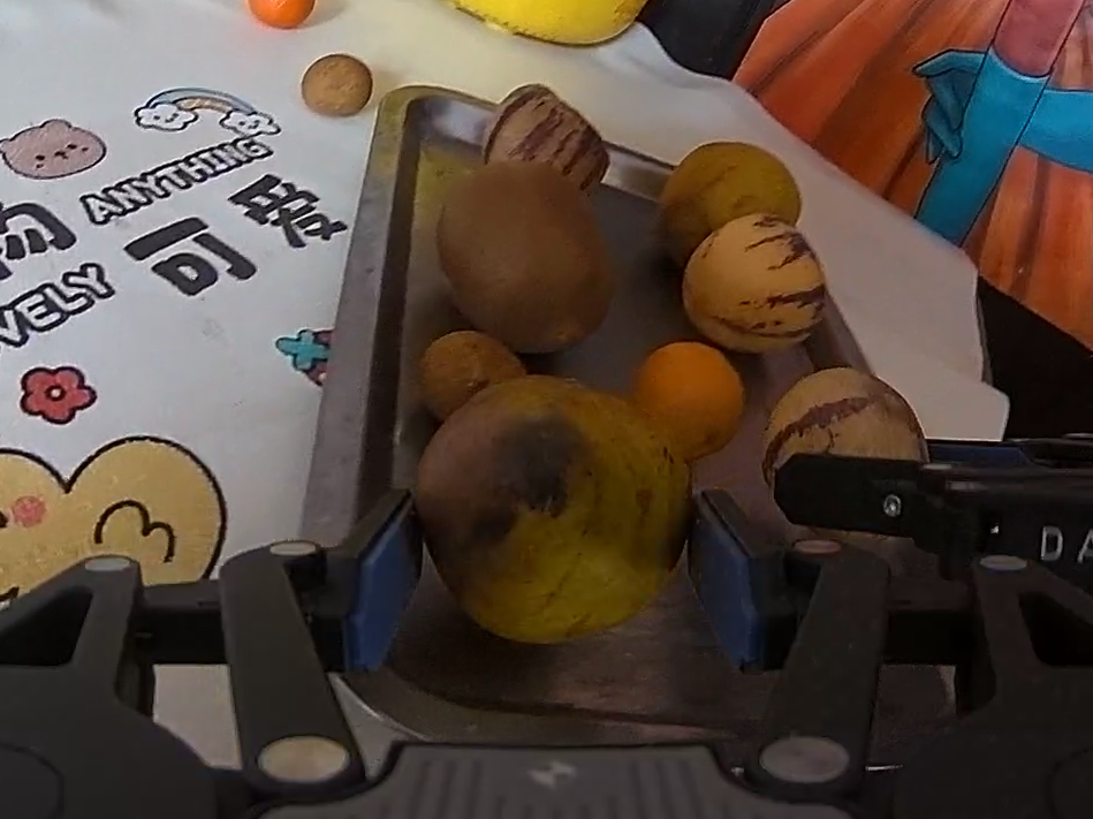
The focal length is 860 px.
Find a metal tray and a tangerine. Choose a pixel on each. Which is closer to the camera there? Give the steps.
Metal tray: pixel (658, 677), depth ≈ 18.6 cm
Tangerine: pixel (690, 392), depth ≈ 23.4 cm
Comparison: 18.6 < 23.4
Closer to the camera: metal tray
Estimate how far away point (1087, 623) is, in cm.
7.3
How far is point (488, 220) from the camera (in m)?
0.247
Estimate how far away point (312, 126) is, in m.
0.330
